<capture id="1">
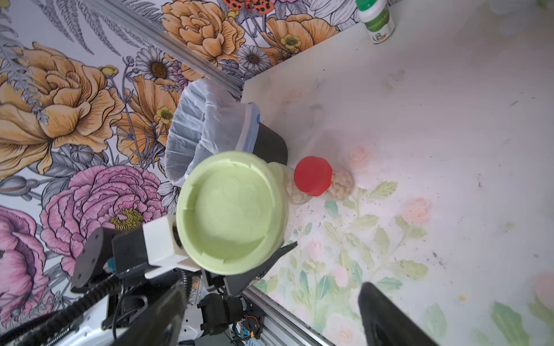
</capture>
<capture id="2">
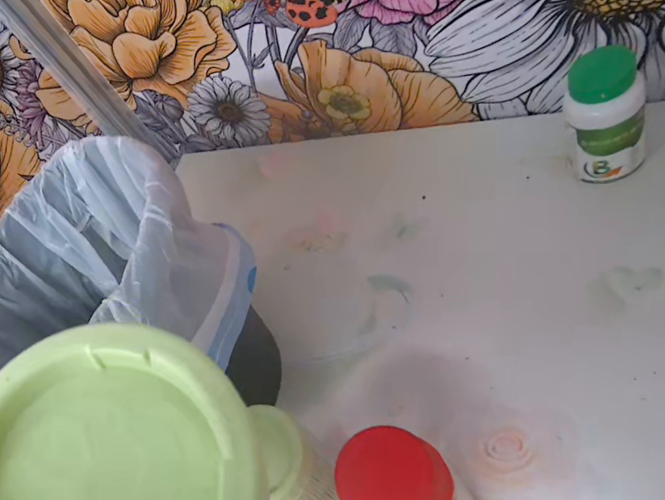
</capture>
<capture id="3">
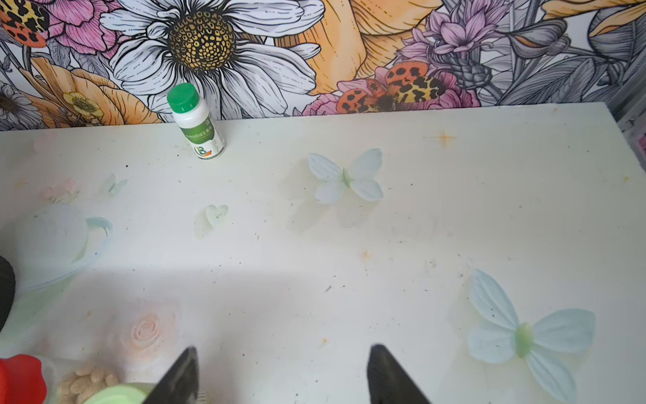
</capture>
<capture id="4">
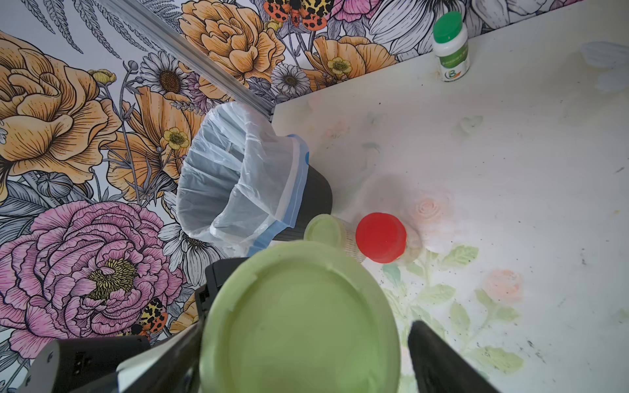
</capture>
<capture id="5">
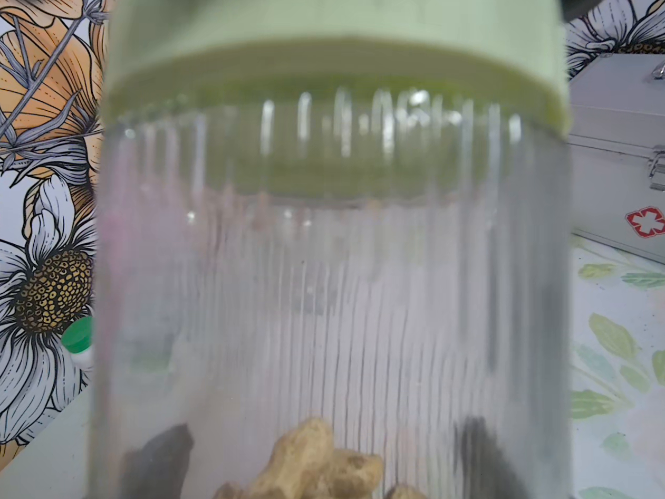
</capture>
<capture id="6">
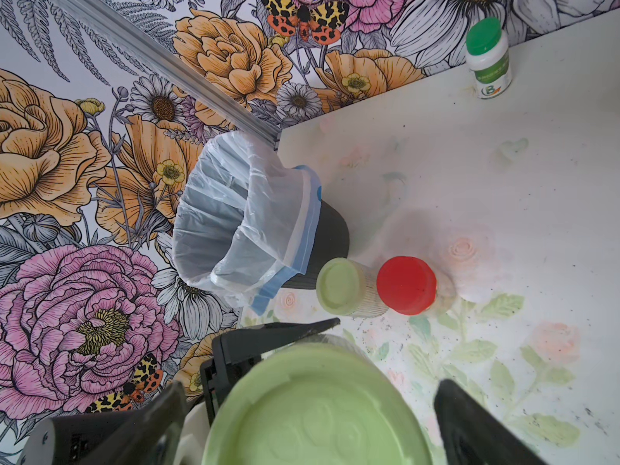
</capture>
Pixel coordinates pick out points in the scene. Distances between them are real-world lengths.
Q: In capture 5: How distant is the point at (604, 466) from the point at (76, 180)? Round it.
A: 62 cm
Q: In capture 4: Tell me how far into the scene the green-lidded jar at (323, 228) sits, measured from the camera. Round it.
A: Somewhere near 38 cm.
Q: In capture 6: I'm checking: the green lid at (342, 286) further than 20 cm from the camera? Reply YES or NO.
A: YES.
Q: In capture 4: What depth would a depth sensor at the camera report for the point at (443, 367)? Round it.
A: The camera is 7 cm from the point at (443, 367).
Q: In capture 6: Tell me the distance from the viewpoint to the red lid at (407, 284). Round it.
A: 32 cm.
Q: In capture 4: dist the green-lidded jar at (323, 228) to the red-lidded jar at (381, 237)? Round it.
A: 10 cm or so.
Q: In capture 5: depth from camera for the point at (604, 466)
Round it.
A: I'd estimate 30 cm.
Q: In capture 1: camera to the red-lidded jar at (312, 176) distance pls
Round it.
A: Approximately 35 cm.
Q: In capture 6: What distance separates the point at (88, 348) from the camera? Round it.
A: I'd estimate 54 cm.
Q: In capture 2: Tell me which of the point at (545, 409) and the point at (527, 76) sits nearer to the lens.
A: The point at (545, 409), I think.
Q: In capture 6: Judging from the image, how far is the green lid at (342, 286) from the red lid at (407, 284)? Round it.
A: Approximately 10 cm.
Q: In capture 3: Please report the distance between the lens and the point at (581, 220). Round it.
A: 37 cm or so.
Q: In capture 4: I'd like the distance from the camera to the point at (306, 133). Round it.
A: The depth is 65 cm.
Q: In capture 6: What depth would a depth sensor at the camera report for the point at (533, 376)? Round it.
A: About 32 cm.
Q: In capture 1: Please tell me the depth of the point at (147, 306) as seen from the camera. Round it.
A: It's roughly 24 cm from the lens.
